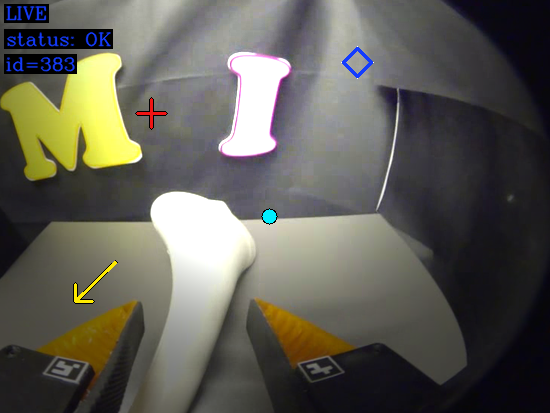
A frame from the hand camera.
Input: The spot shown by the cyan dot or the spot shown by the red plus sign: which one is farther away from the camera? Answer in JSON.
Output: {"answer": "spot shown by the cyan dot"}
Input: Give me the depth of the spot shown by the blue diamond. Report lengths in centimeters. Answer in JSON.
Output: {"answer_cm": 49.5}
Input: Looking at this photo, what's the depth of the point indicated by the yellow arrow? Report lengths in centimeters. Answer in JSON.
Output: {"answer_cm": 16.7}
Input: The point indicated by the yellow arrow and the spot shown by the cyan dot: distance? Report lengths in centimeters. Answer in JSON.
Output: {"answer_cm": 55.7}
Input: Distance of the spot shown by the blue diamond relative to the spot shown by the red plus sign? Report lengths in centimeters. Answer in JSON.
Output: {"answer_cm": 51.8}
